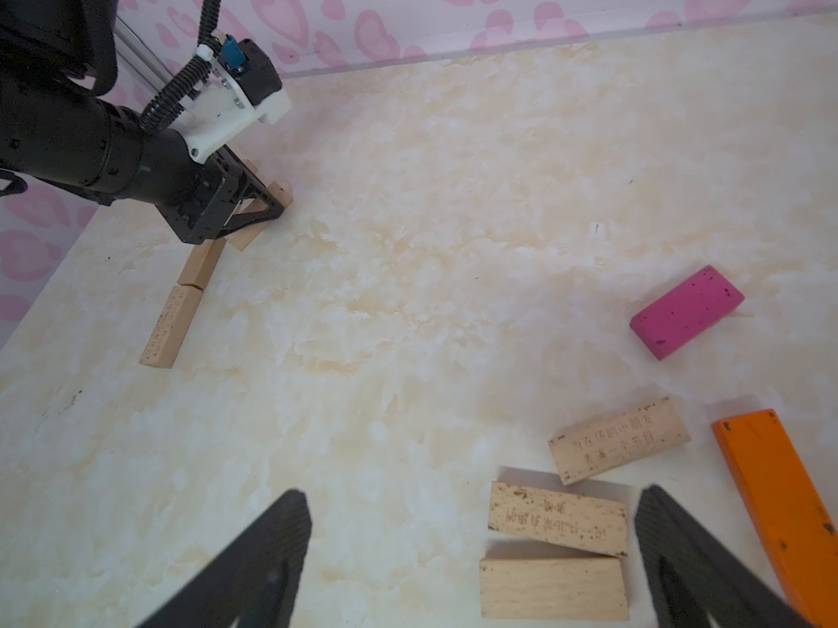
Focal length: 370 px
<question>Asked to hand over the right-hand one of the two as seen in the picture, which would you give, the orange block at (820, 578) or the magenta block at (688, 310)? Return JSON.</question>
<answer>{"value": "the orange block"}</answer>
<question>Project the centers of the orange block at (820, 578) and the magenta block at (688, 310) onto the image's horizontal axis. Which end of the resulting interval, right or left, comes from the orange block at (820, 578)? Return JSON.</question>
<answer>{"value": "right"}</answer>
